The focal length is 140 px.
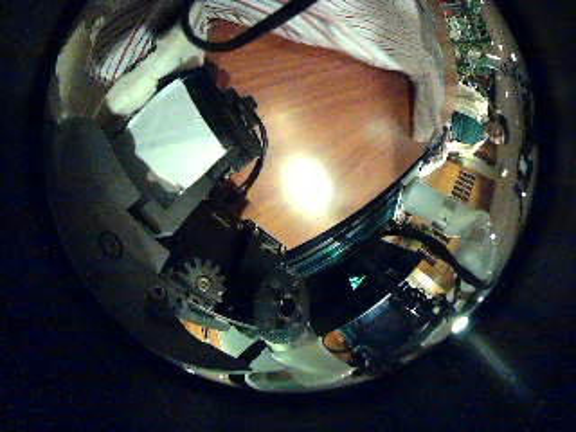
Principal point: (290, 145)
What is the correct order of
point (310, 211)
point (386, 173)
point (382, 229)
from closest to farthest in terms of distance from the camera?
point (310, 211) < point (386, 173) < point (382, 229)

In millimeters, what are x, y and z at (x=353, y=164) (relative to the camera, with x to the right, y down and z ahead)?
(54, 16, 108)

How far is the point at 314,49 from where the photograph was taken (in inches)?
2.76

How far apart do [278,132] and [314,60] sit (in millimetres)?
48

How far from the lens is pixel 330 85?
3.16 inches

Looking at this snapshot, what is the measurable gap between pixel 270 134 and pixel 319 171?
4.6 cm

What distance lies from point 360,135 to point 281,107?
6.9cm

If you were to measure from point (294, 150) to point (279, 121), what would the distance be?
0.066 ft

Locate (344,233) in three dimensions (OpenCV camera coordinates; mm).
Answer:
(112, 180, 238)

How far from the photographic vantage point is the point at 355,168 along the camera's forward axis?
110mm

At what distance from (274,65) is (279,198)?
0.083 metres

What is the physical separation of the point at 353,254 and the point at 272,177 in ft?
1.347

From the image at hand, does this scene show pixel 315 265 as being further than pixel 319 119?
Yes

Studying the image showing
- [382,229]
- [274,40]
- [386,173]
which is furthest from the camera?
[382,229]

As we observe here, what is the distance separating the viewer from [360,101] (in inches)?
3.67

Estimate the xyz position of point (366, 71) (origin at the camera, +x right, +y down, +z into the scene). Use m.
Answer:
(0.059, -0.057, 0.088)

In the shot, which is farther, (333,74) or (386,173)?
(386,173)

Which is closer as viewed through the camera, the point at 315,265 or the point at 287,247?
the point at 287,247

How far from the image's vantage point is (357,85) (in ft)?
0.289

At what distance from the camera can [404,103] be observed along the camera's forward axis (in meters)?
0.117

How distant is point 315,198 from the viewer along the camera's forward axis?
0.103m

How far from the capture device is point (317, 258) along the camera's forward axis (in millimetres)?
234

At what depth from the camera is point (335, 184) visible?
0.106 m
